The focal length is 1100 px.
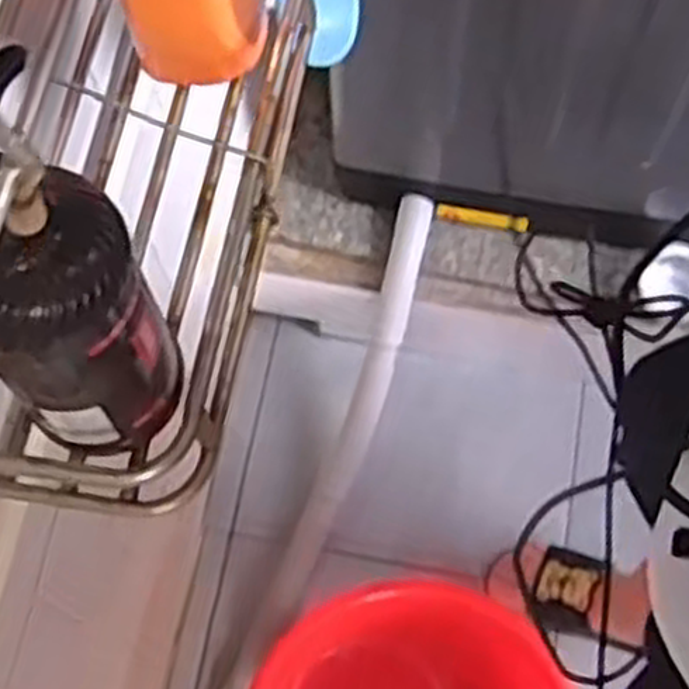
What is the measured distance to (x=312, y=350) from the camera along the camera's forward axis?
1.366 m

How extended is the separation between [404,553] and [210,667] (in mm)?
259

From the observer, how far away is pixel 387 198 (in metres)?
1.279

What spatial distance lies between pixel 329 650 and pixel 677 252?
1.895ft

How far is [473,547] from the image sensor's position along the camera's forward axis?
1306 millimetres

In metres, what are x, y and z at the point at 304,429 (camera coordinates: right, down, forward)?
(-0.049, 0.103, 1.330)

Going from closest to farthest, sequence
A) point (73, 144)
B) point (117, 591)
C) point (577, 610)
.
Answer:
point (73, 144) < point (117, 591) < point (577, 610)

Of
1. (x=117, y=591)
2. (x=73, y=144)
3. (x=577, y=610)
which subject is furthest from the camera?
(x=577, y=610)

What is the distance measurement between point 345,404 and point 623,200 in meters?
0.409

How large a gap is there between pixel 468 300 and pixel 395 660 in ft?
1.421

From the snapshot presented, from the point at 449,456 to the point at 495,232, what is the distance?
271 mm

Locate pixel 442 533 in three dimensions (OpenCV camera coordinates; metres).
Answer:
(0.116, 0.225, 1.309)

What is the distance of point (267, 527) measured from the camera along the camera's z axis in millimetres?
1298

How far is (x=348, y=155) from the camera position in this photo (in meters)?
1.174

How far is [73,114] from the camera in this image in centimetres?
52.8

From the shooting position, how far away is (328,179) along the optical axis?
51.41 inches

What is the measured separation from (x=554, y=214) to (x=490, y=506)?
0.355 meters

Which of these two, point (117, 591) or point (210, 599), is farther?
point (210, 599)

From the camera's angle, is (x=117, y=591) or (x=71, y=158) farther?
(x=117, y=591)

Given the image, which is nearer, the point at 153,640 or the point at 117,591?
the point at 117,591

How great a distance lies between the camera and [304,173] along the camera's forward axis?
51.12 inches

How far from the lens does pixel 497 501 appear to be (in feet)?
4.280

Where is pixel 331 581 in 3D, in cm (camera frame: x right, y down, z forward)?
(-1.6, 27.7, 128.8)
